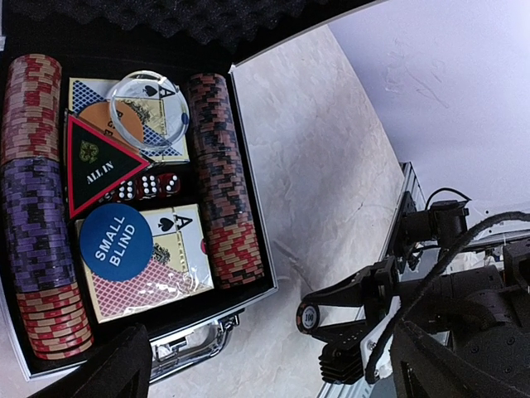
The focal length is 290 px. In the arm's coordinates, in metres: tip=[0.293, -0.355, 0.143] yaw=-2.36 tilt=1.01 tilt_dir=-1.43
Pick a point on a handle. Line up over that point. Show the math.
Handle: pixel (171, 360)
Going straight down, the gripper lands at: (152, 315)
Gap right in the image ≈ 0.023 m
Gap up in the image ≈ -0.039 m
Image right, in the arm's axes = (cos(yaw), sin(yaw)) = (cos(-2.36), sin(-2.36)) = (-0.710, -0.704)
Image up, in the arm's axes = (-sin(yaw), cos(yaw)) = (0.704, -0.710)
Move = gap right × image right + gap up × image up = 0.023 × (-0.710, -0.704) + (-0.039) × (0.704, -0.710) = (-0.044, 0.011) m
Target = tip + move = (0.293, -0.355) + (-0.044, 0.011) = (0.249, -0.344) m
Length of the move = √((-0.044)² + 0.011²) = 0.045 m
Already lined up (within 0.02 m)? 0.045 ≥ 0.02, so no
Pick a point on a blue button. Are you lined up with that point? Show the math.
Blue button: pixel (114, 236)
Going straight down, the gripper lands at: (152, 315)
Gap right in the image ≈ -0.030 m
Gap up in the image ≈ 0.048 m
Image right, in the arm's axes = (cos(yaw), sin(yaw)) = (cos(-2.36), sin(-2.36)) = (-0.710, -0.704)
Image up, in the arm's axes = (-sin(yaw), cos(yaw)) = (0.704, -0.710)
Move = gap right × image right + gap up × image up = -0.030 × (-0.710, -0.704) + 0.048 × (0.704, -0.710) = (0.055, -0.013) m
Target = tip + move = (0.293, -0.355) + (0.055, -0.013) = (0.348, -0.368) m
Length of the move = √(0.055² + (-0.013)²) = 0.057 m
Lined up (within 0.02 m)? 0.057 ≥ 0.02, so no
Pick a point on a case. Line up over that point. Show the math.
Case: pixel (98, 49)
Going straight down, the gripper lands at: (152, 315)
Gap right in the image ≈ -0.070 m
Gap up in the image ≈ 0.171 m
Image right, in the arm's axes = (cos(yaw), sin(yaw)) = (cos(-2.36), sin(-2.36)) = (-0.710, -0.704)
Image up, in the arm's axes = (-sin(yaw), cos(yaw)) = (0.704, -0.710)
Move = gap right × image right + gap up × image up = -0.070 × (-0.710, -0.704) + 0.171 × (0.704, -0.710) = (0.170, -0.072) m
Target = tip + move = (0.293, -0.355) + (0.170, -0.072) = (0.463, -0.427) m
Length of the move = √(0.170² + (-0.072)²) = 0.185 m
Already lined up (within 0.02 m)? 0.185 ≥ 0.02, so no
